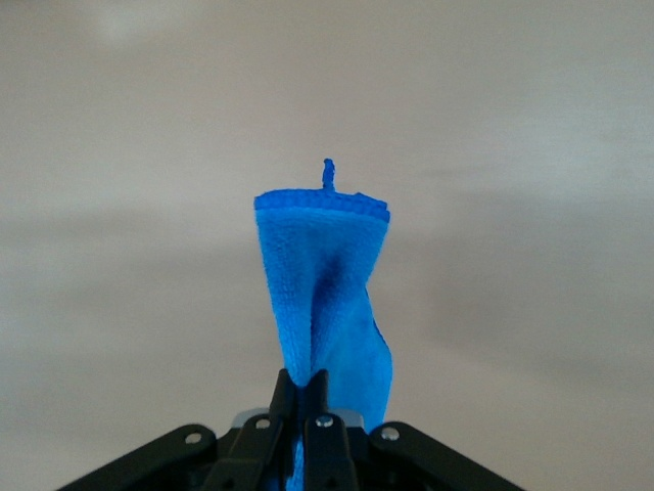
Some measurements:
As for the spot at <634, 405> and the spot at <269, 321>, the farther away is the spot at <269, 321>.
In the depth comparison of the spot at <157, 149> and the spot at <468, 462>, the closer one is the spot at <468, 462>.
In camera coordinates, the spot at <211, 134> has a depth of 42.5 cm.
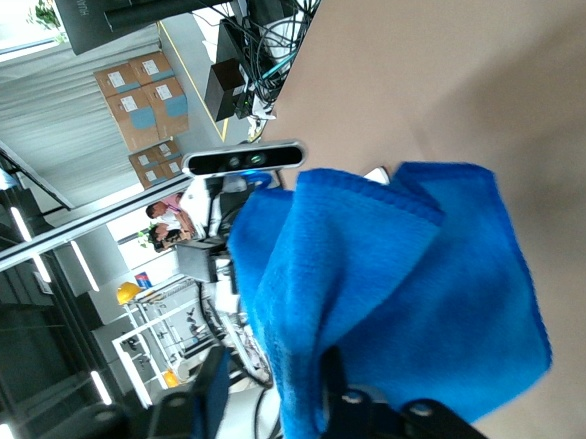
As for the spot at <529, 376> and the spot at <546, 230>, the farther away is the spot at <546, 230>.
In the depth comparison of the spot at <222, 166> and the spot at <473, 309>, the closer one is the spot at <473, 309>.
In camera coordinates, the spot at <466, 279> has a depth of 18.7 cm.
